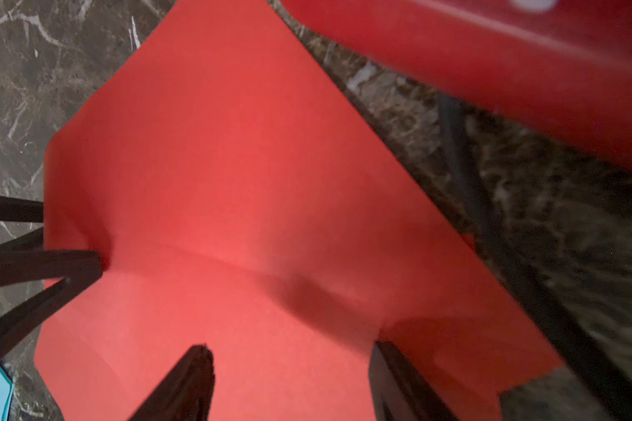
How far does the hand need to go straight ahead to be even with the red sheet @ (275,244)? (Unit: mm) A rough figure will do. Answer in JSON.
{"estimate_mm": 32}

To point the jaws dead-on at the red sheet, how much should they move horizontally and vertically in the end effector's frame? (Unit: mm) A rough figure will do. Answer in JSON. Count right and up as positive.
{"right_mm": -7, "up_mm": 21}

